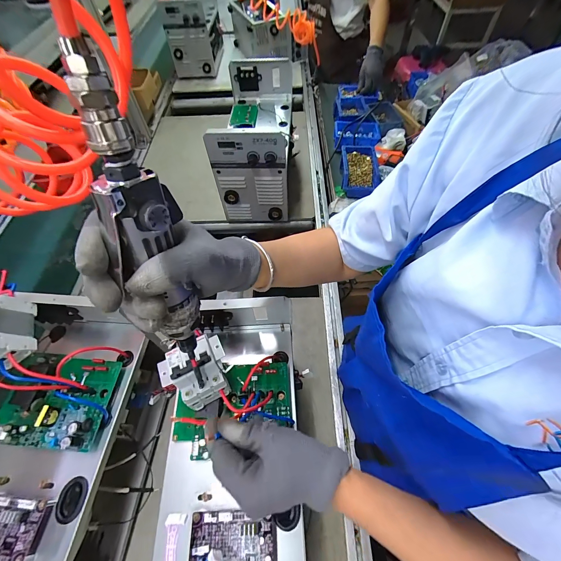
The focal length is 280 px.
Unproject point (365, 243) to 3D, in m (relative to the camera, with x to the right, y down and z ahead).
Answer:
(0.102, -0.044, 0.340)

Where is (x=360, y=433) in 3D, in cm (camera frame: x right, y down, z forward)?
(12.4, 23.8, 44.1)

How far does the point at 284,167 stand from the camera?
2.204 ft

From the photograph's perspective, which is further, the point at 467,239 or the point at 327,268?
the point at 327,268

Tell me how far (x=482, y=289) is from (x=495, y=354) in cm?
4.7

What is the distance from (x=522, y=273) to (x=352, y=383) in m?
0.316

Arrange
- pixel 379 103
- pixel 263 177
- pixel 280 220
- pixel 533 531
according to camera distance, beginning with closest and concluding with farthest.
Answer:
pixel 533 531, pixel 263 177, pixel 280 220, pixel 379 103

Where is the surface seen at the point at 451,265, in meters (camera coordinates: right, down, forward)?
(0.130, -0.012, 0.215)

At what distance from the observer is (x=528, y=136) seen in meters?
0.185

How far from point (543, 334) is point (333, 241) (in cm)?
24.1

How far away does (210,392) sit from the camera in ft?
1.169

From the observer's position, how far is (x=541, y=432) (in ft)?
0.587

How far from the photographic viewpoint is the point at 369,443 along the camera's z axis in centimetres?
41.2

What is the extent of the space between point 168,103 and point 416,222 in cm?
143.5

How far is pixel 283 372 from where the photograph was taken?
0.418 metres

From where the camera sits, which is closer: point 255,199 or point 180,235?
point 180,235

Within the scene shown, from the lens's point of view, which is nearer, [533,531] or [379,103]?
[533,531]

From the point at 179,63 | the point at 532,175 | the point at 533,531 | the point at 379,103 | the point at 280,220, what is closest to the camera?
the point at 532,175

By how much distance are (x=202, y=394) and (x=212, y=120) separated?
1.201 meters

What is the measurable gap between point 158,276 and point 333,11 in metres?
1.613

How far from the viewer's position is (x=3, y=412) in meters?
0.413

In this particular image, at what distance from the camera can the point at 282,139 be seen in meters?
0.618

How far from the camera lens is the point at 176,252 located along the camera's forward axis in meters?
0.197
